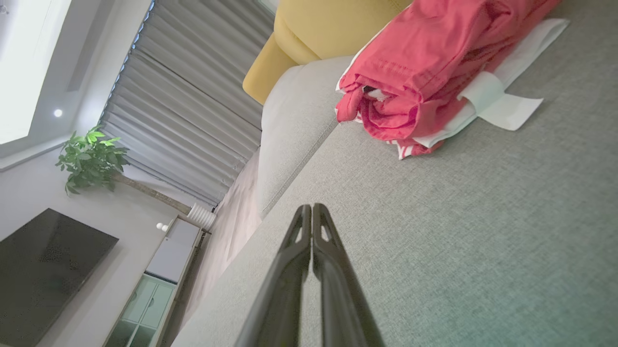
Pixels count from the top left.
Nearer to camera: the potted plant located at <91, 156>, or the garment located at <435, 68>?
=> The garment is in front.
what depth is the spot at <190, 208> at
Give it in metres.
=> 3.325 metres.
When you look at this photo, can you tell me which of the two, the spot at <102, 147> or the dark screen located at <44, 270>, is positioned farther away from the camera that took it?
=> The spot at <102, 147>, I'd say.
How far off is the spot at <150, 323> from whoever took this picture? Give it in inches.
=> 73.4 inches.
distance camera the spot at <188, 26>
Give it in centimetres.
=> Estimated at 290.3 centimetres.
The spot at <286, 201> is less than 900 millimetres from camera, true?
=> yes
